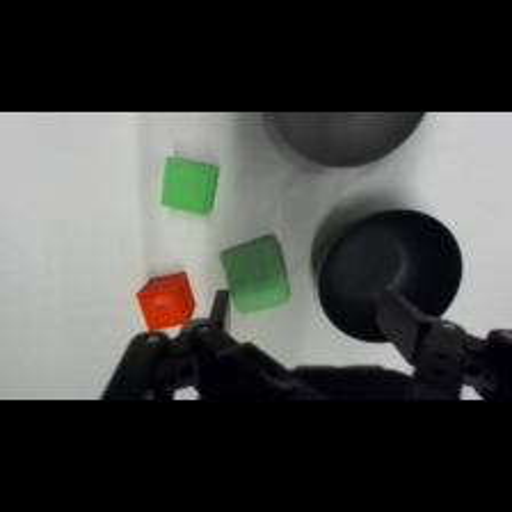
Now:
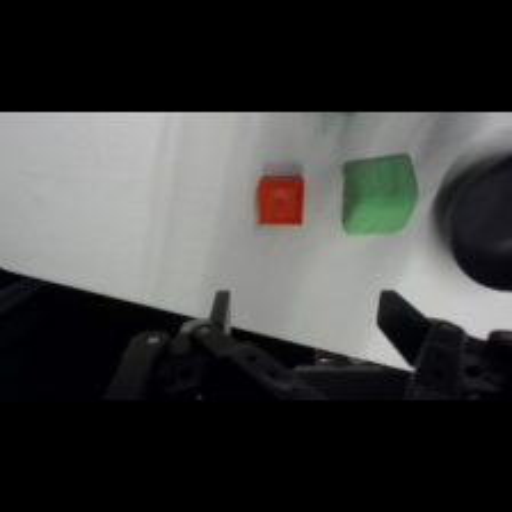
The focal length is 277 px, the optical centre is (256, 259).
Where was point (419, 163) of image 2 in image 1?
[287, 238]
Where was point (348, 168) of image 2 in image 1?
[224, 256]
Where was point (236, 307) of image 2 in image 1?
hidden
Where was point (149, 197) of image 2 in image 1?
[48, 320]
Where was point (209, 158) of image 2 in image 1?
[94, 274]
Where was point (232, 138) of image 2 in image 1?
[109, 253]
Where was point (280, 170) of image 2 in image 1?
[163, 270]
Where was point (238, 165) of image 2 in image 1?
[124, 274]
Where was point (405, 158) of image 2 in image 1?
[272, 238]
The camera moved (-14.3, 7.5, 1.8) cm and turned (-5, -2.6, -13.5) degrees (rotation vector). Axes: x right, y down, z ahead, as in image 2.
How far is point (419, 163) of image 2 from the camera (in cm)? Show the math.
In image 1: (287, 238)
Lens distortion: small
Without the rotation = (287, 238) rotated by (5, 2.6, 13.5) degrees = (307, 223)
Shift in x = 307 - 419 = -112 px
Pixels from centre = 307 - 256 = 51 px
Depth = (focal length * move right - pixels from centre * move ahead) / shift = (277 * (-14.3) - 51 * 1.8) / (-112) = (-3961.1 - 91.8) / (-112) = -4052.9 / (-112) = 36.2 cm
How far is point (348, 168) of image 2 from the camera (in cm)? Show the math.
In image 1: (224, 256)
Lens distortion: small
Without the rotation = (224, 256) rotated by (5, 2.6, 13.5) degrees = (241, 226)
Shift in x = 241 - 348 = -107 px
Pixels from centre = 241 - 256 = -15 px
Depth = (focal length * move right - pixels from centre * move ahead) / shift = (277 * (-14.3) - (-15) * 1.8) / (-107) = (-3961.1 - (-27)) / (-107) = -3934.1 / (-107) = 36.8 cm
